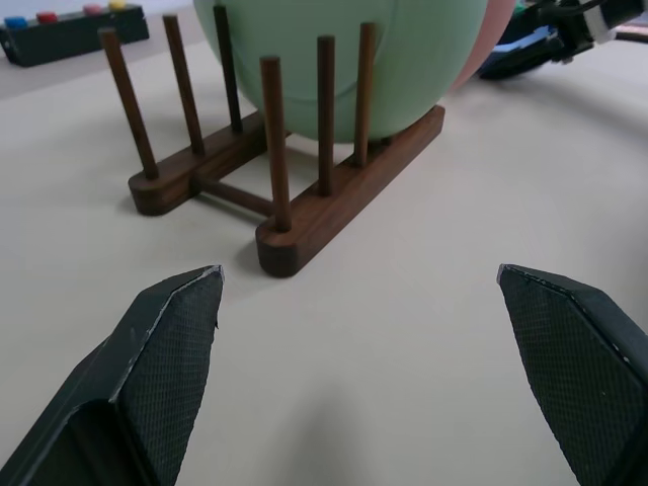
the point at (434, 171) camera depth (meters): 0.280
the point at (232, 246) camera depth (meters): 0.217
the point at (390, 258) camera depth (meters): 0.209
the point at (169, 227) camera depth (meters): 0.231
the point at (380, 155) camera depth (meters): 0.262
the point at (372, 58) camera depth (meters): 0.208
